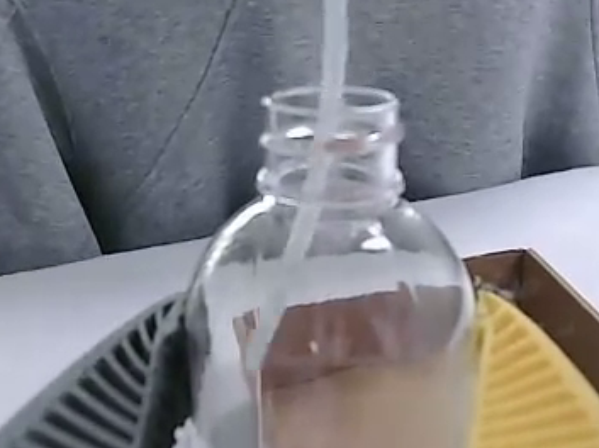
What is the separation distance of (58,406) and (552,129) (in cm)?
52.6

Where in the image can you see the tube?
(335, 0)

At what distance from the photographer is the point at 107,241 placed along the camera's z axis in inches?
22.50

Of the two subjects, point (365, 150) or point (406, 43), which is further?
point (406, 43)

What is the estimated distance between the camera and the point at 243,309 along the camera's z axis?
0.10 metres

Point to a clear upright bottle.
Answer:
(330,391)

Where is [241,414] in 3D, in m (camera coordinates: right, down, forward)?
(-0.008, 0.025, 0.106)

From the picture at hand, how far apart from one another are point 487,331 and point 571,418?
0.71 inches

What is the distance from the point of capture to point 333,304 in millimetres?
101

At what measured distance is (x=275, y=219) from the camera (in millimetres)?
105

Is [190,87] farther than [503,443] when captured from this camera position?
Yes

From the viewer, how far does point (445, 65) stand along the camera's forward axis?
520mm

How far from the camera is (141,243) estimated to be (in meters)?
0.57

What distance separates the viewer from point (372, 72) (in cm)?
52.0

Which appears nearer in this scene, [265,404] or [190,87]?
[265,404]

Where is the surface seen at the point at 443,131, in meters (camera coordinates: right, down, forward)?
(0.104, -0.067, 0.551)

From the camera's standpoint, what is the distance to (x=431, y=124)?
54.8 centimetres

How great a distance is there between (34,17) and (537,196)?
0.36m
